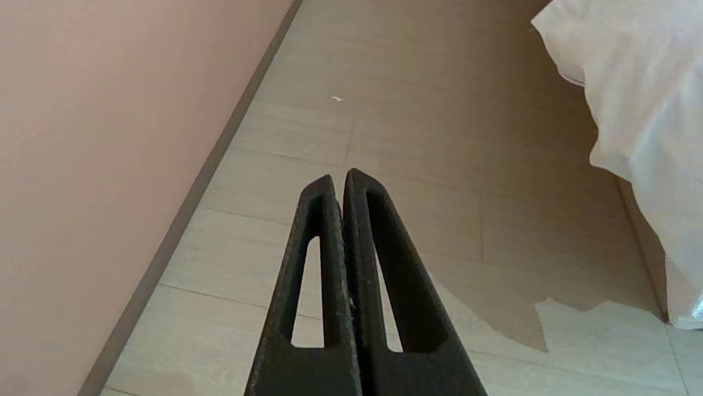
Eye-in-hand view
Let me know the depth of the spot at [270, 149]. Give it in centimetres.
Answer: 113.2 centimetres.
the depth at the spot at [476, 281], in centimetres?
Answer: 93.7 centimetres.
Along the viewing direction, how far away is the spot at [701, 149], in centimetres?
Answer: 54.9 centimetres.
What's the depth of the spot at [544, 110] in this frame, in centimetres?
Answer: 137.0 centimetres.
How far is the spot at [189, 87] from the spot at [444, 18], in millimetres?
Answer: 1085 millimetres.
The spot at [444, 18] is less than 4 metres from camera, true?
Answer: Yes.
